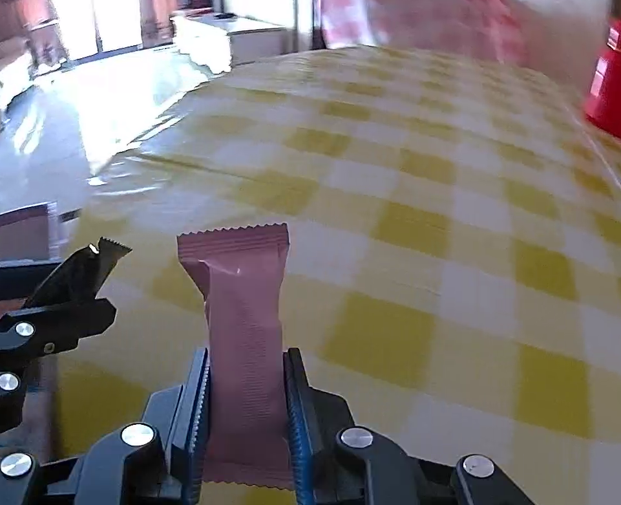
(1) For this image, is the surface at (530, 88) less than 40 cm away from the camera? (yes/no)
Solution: No.
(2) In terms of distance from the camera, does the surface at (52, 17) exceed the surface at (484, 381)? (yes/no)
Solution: Yes.
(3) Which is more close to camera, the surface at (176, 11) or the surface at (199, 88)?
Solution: surface at (199, 88)
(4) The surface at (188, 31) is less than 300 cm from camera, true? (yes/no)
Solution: No.
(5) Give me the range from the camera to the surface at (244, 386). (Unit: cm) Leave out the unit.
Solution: 10.4
